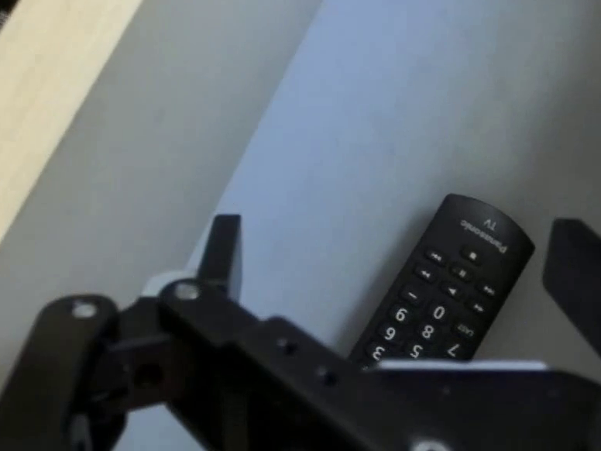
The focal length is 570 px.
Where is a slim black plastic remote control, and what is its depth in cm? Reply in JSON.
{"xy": [444, 295], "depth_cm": 26.8}
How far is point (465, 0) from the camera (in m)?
0.33
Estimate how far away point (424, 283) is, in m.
0.27
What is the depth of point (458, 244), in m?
0.27
